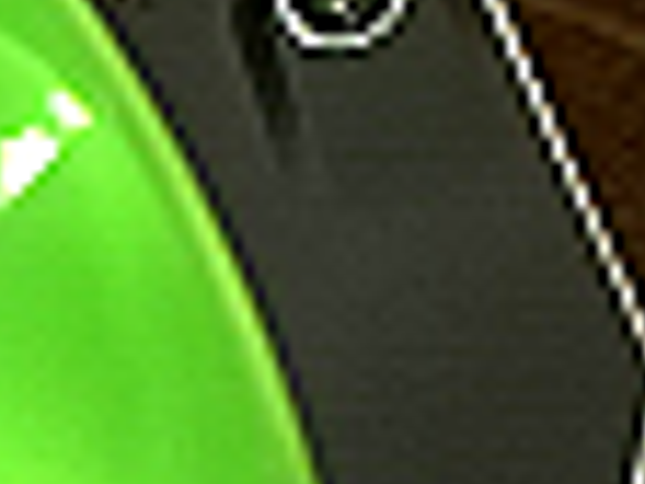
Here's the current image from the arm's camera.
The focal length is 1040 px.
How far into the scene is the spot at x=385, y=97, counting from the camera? Close to 455 mm.
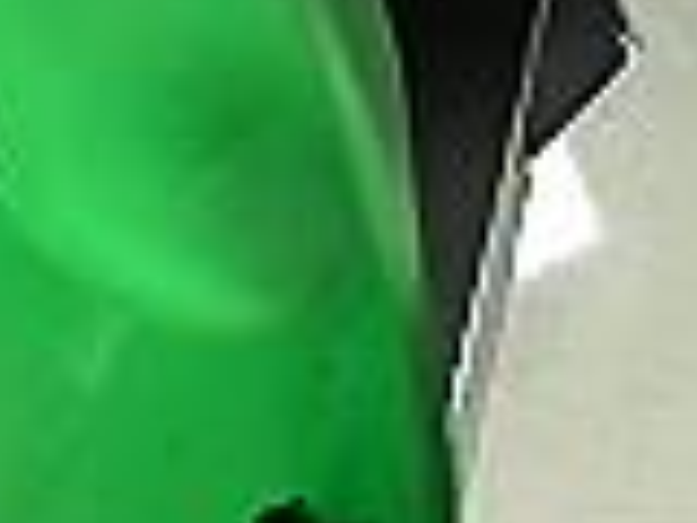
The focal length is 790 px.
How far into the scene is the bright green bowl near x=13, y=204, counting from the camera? Close to 189 mm.
